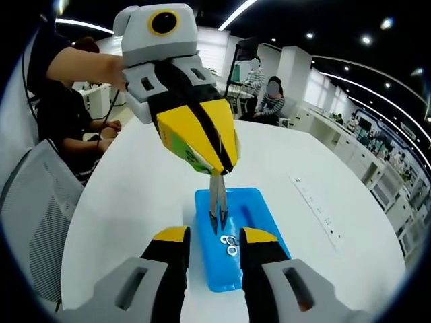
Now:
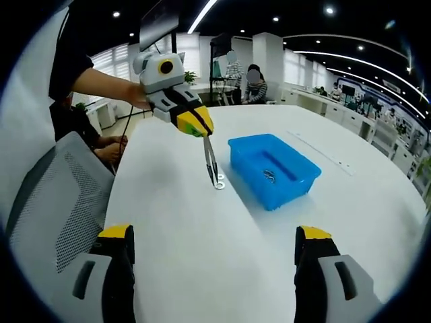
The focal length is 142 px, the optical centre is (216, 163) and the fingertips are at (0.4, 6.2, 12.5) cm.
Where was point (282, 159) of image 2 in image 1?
[257, 224]
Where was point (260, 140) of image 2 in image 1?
[243, 195]
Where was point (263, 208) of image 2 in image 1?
[208, 287]
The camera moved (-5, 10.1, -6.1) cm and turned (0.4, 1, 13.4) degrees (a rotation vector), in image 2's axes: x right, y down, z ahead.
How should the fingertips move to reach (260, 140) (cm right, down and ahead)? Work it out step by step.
In image 1: (243, 195)
Lens distortion: small
Without the rotation = (243, 195) rotated by (-0.4, -1, -13.4) degrees = (247, 189)
Shift in y = 189 - 140 = 49 px
Pixels from centre = 189 - 163 = 26 px
Depth = (focal length * move down - pixels from centre * move ahead) / shift = (142 * 10.1 - 26 * (-6.1)) / 49 = (1434.2 - (-158.6)) / 49 = 1592.8 / 49 = 32.5 cm
Right of the camera: about 10.6 cm
Down from the camera: about -5.6 cm
From the fingertips = (right, down, depth) - fingertips = (10.6, -5.6, 32.5) - (0.4, 6.2, 12.5) = (10.2, -11.8, 20.0) cm
Is that point where the fingertips would close? no
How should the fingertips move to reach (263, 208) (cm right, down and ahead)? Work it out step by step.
In image 1: (208, 287)
Lens distortion: too large to triangulate
Depth by eye: about 20.9 cm
Right of the camera: about 7.5 cm
Down from the camera: about 7.2 cm
From the fingertips = (right, down, depth) - fingertips = (7.5, 7.2, 20.9) - (0.4, 6.2, 12.5) = (7.1, 1.0, 8.4) cm
Is that point where the fingertips would close? no
